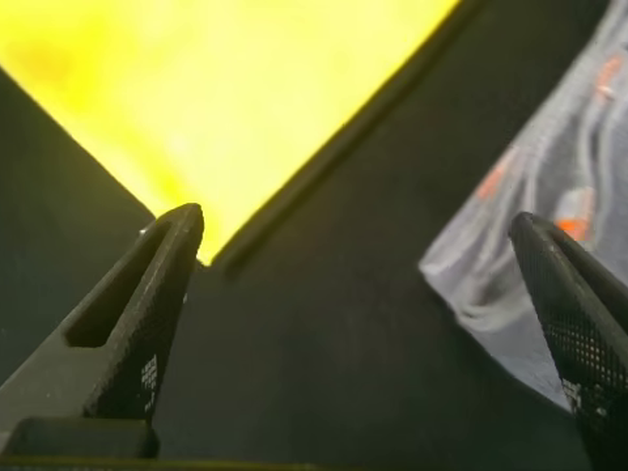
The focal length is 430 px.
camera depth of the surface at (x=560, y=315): 0.10 metres
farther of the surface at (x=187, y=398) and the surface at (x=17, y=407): The surface at (x=187, y=398)
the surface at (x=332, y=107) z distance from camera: 0.22 metres
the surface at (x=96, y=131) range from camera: 0.23 metres
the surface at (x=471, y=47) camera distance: 0.22 metres
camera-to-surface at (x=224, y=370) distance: 0.23 metres
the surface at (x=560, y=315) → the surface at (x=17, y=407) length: 0.11 metres
